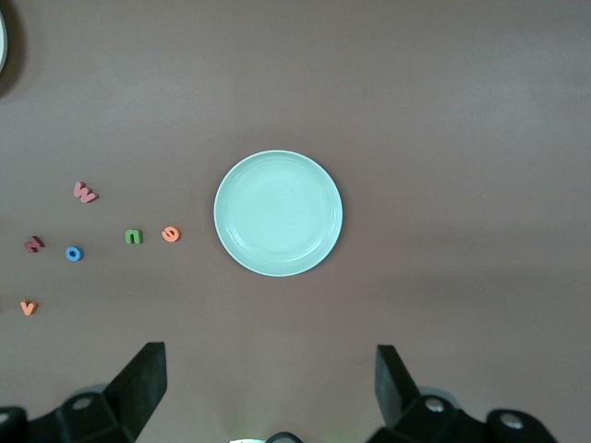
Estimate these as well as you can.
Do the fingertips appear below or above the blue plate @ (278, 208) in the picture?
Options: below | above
below

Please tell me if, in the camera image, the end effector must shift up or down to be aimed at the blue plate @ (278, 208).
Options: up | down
up

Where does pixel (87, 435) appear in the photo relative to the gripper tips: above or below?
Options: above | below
below

